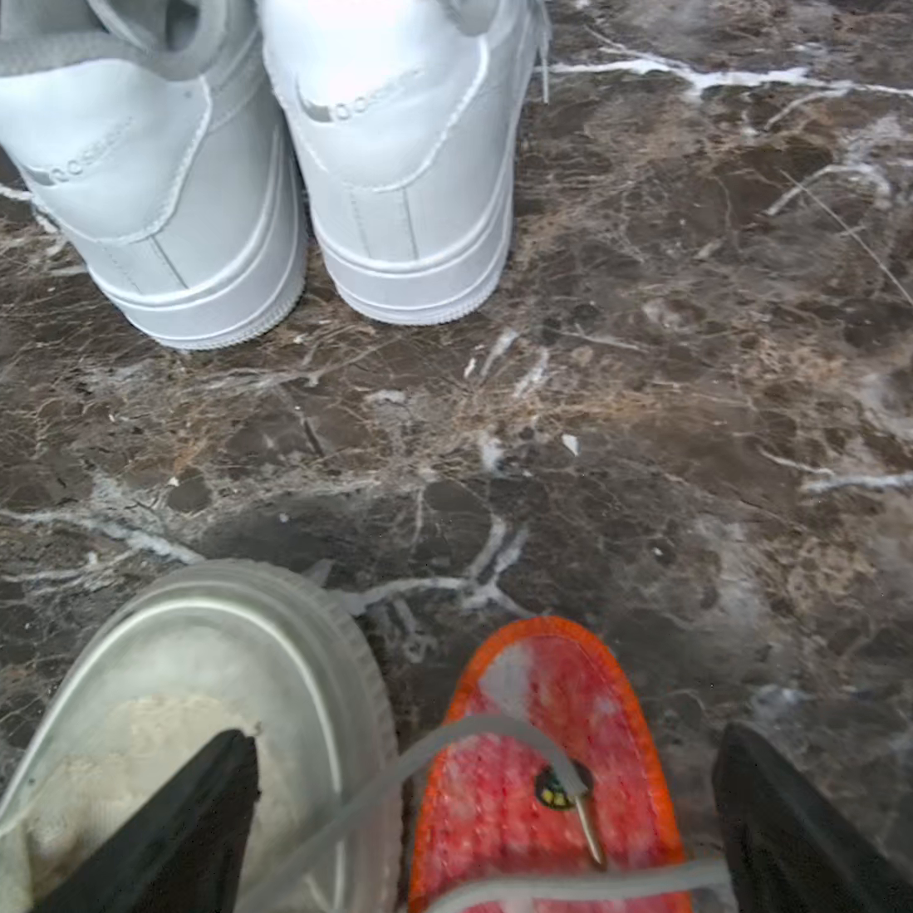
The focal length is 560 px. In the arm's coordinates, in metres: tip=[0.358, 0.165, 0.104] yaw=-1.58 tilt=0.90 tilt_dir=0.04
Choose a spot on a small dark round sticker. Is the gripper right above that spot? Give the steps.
Small dark round sticker: pixel (551, 795)
Going straight down, the gripper lands at: (501, 740)
Error right in the image: about 0.014 m
Error up in the image: about -0.014 m
Image right, in the arm's axes = (cos(yaw), sin(yaw)) = (cos(-1.58), sin(-1.58)) = (-0.009, -1.000)
Image up, in the arm's axes = (-sin(yaw), cos(yaw)) = (1.000, -0.009)
Move = error right * image right + error up * image up = 0.014 * (-0.009, -1.000) + (-0.014) * (1.000, -0.009) = (-0.014, -0.014) m
New position = tip + move = (0.358, 0.165) + (-0.014, -0.014) = (0.344, 0.151) m
Length of the move = sqrt((-0.014)^2 + (-0.014)^2) = 0.01980 m
Lined up (within 0.02 m)? 0.01980 < 0.02, so yes
